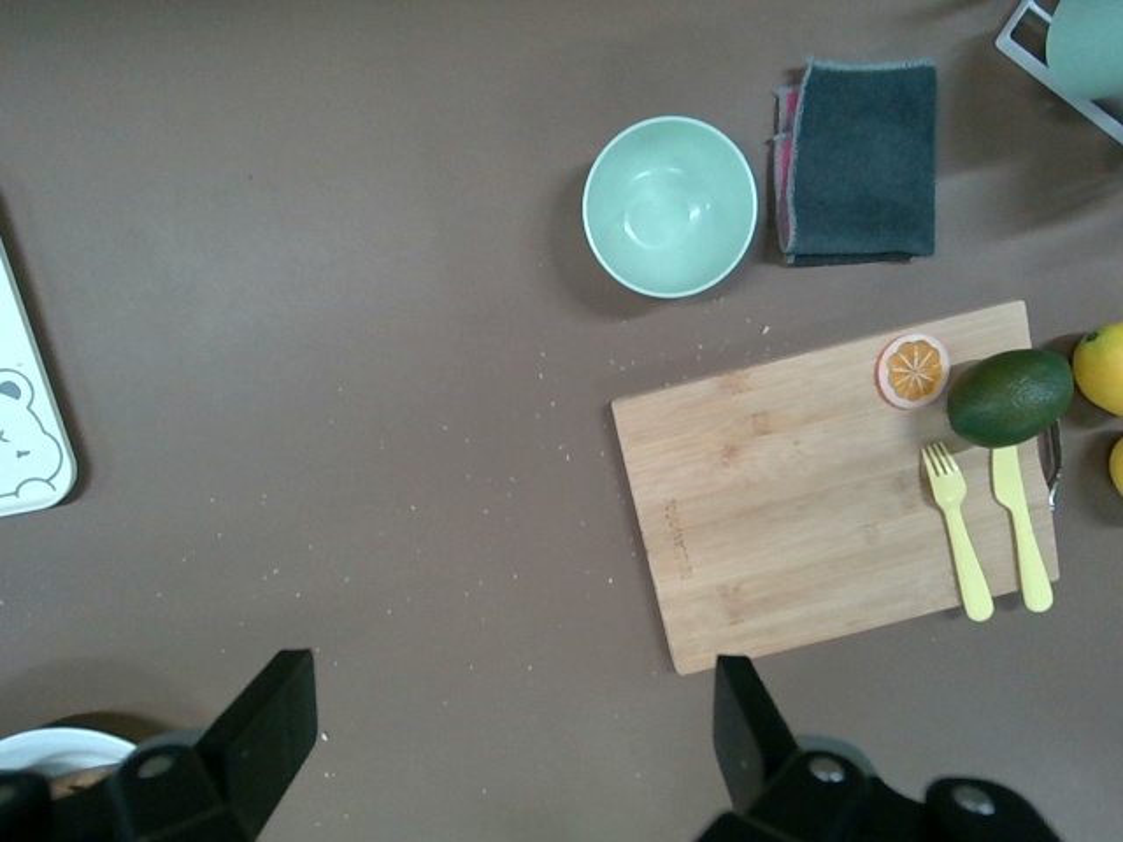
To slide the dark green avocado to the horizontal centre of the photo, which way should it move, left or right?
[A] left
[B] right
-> [A]
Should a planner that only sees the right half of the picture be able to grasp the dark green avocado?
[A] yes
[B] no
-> [A]
